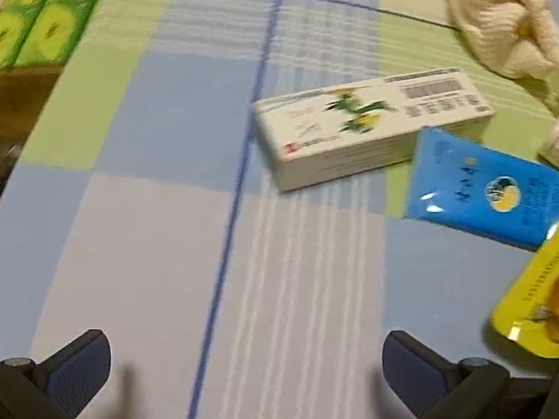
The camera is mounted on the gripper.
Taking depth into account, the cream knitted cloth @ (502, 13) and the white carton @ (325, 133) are 16.1 cm apart.
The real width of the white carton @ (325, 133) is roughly 4.4 cm.
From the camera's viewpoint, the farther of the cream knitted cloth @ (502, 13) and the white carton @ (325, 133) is the cream knitted cloth.
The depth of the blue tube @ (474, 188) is 21.8 cm.
